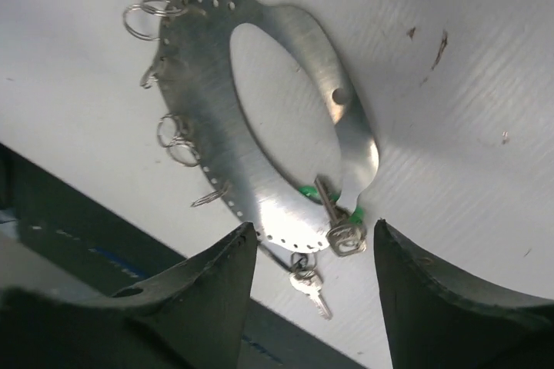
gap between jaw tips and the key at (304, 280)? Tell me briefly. The gap from the gripper tips to the key at (304, 280) is around 0.118 meters.
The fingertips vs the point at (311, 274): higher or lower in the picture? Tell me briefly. The fingertips are higher in the picture.
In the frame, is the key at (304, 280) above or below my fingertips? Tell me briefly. The key at (304, 280) appears below the fingertips in the frame.
